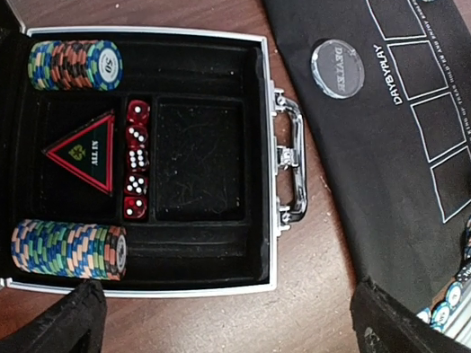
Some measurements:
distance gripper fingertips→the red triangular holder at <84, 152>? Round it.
Around 7 inches to the red triangular holder at <84, 152>.
